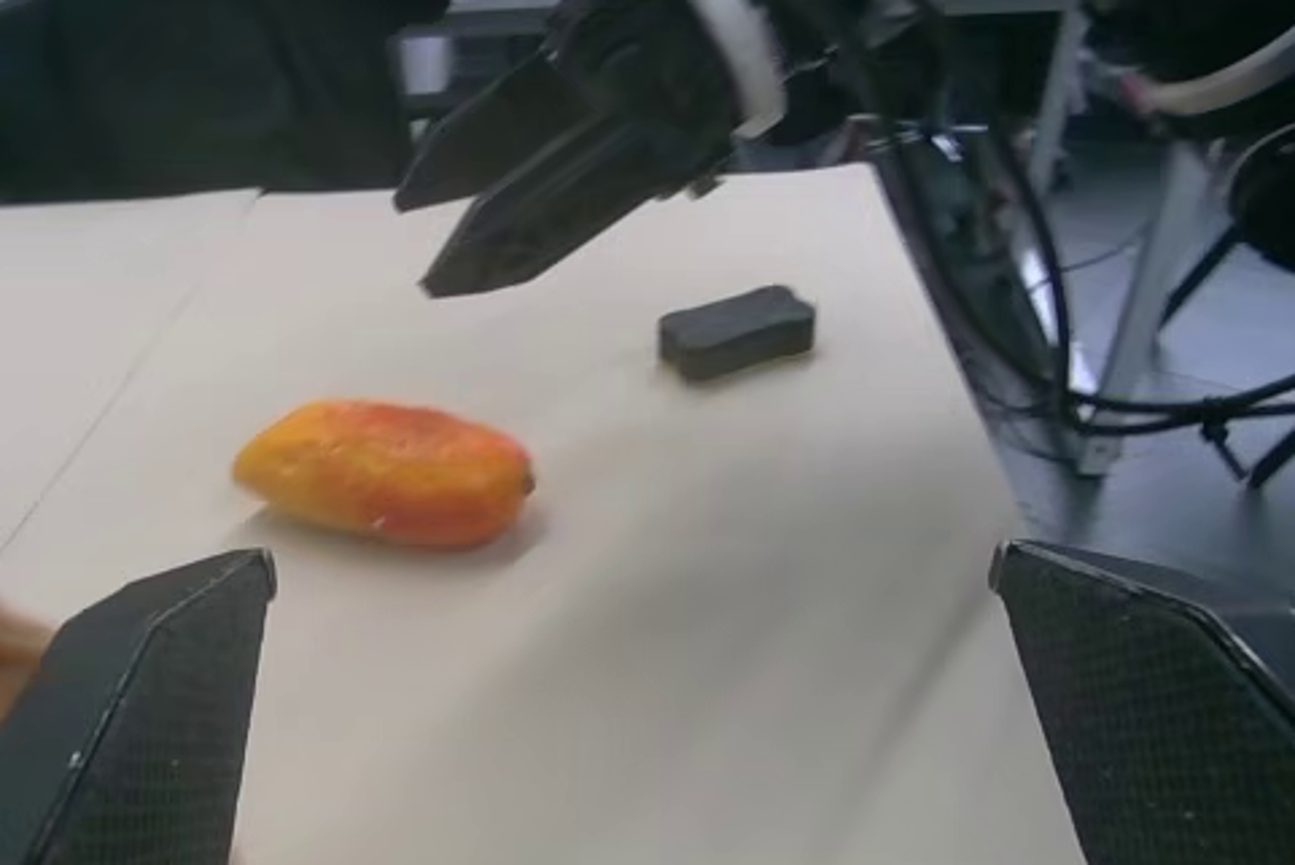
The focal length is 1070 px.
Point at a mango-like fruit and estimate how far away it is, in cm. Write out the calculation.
Location: (415, 475)
Opposite edges: (243, 448), (527, 495)
Size in the image = √((527 - 243)² + (495 - 448)²) = 288 px
Real size ≈ 10.5 cm
Depth = focal length · real size / size in the image = 1070 · 10.5 / 288 = 39.0 cm
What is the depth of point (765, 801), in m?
0.301
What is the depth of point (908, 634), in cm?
34.7
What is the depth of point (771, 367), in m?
0.489
